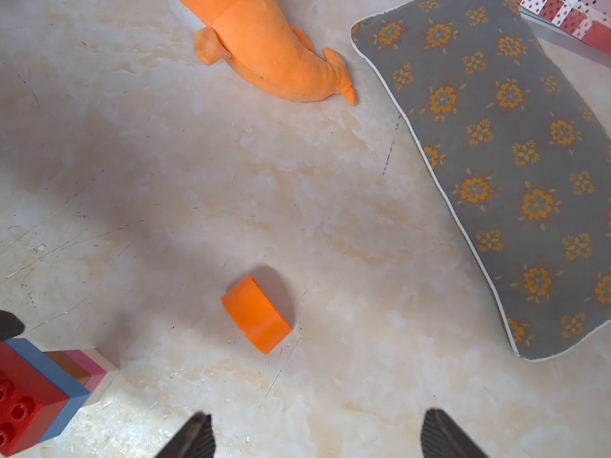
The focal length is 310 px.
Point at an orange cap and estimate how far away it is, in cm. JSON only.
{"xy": [254, 314], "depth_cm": 25.7}
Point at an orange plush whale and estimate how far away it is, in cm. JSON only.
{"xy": [248, 34], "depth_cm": 29.2}
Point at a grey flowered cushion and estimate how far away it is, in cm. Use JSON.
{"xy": [578, 252], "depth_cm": 26.2}
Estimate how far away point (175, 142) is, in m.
0.328
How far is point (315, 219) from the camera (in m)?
0.316
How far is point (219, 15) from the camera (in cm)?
29.1
